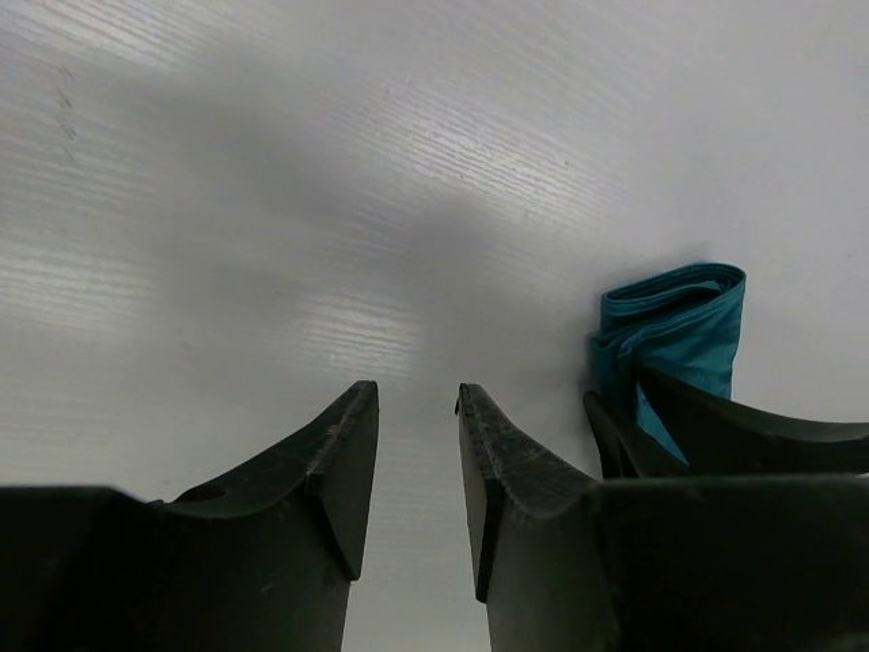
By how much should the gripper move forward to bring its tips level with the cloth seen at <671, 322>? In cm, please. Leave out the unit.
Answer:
8.8
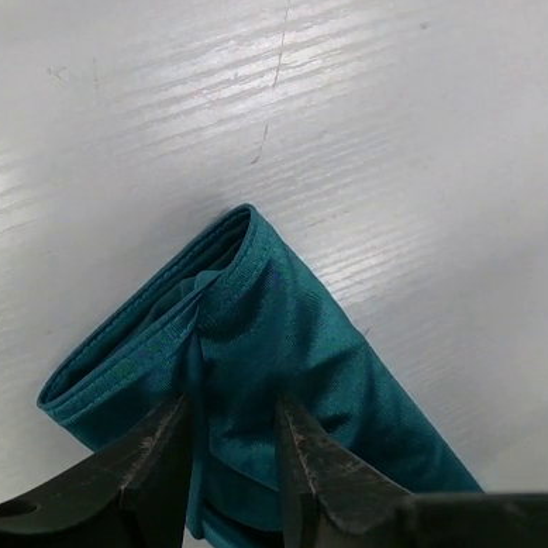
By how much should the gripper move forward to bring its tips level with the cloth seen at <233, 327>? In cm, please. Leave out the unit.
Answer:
2.0
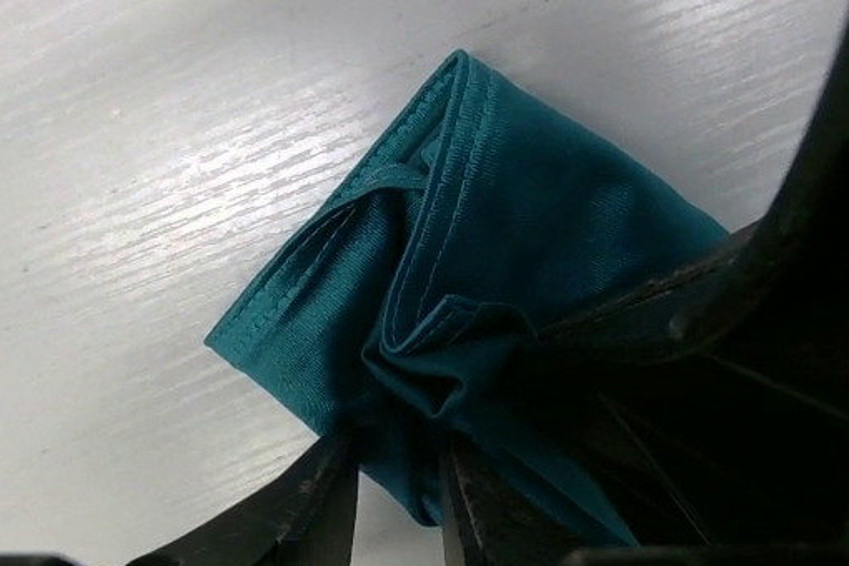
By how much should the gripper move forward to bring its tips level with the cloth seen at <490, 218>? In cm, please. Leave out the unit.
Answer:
2.0
